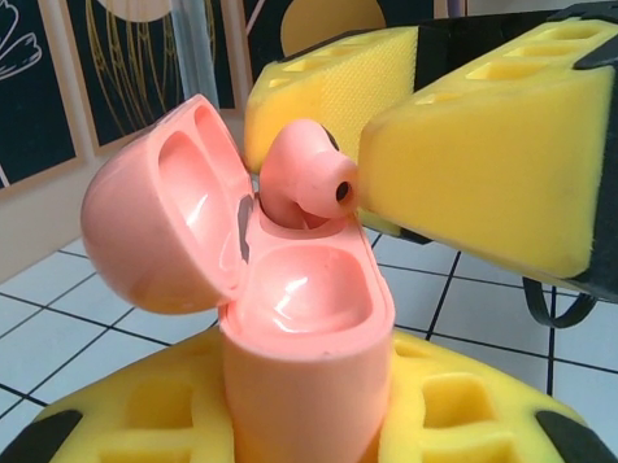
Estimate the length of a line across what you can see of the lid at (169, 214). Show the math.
True span ~ 2.2 cm
Endpoints: (134, 143), (215, 306)
Span in the image = sqrt((215 - 134)**2 + (306 - 143)**2) = 182 px
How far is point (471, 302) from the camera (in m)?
0.504
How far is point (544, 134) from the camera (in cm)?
7.6
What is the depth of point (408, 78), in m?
0.136
